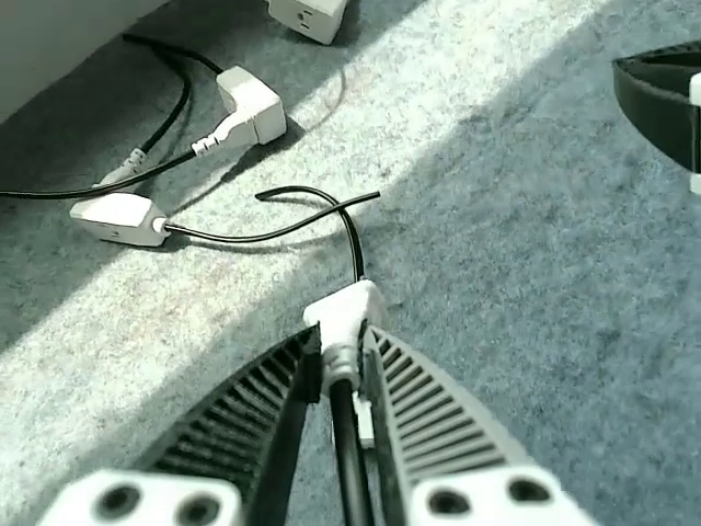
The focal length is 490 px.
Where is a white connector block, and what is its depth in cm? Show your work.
Position in the image: (121, 218)
Opposite edges: (70, 210), (162, 223)
Apparent size = √((162 − 70)² + (223 − 210)²) = 93 px
Physical size ≈ 5.5 cm
Distance = focal length × physical size ÷ apparent size = 490 × 5.5 ÷ 93 = 29.0 cm
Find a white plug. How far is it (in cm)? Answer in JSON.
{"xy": [314, 19], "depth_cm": 33.4}
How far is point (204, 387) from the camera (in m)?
0.254
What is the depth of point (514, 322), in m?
0.239
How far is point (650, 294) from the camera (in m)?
0.233
